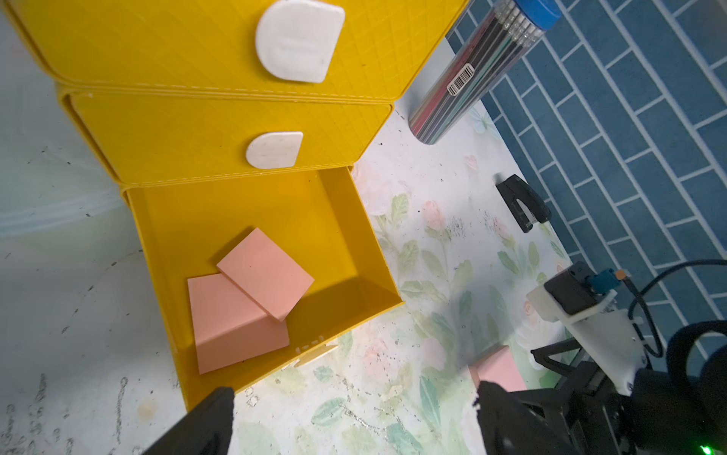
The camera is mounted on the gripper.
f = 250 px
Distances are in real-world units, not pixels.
- spatial distance pixel [564, 431] to pixel [114, 288]: 37.2 centimeters.
- spatial distance pixel [77, 332] to pixel [507, 66]: 52.2 centimeters.
- spatial distance pixel [624, 71] to pixel [302, 197]: 61.3 centimeters.
- pixel [507, 66] range from camera: 33.9 centimeters.
- depth at pixel [77, 332]: 19.1 centimeters.
- pixel [624, 71] observed depth: 45.6 centimeters.
- proximity winner pixel [564, 431] vs pixel [302, 197]: Pixel [564, 431].
- farther item, pixel [551, 33] vs pixel [114, 288]: Pixel [551, 33].
